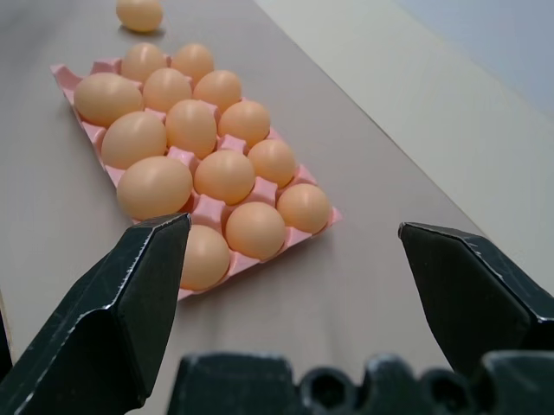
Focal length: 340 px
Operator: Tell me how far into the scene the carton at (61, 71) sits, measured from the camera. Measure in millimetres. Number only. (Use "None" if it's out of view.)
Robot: 276
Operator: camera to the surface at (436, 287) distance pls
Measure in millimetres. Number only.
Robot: 83
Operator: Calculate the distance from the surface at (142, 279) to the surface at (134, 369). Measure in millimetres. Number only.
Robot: 16
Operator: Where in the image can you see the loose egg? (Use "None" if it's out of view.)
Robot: (139, 13)
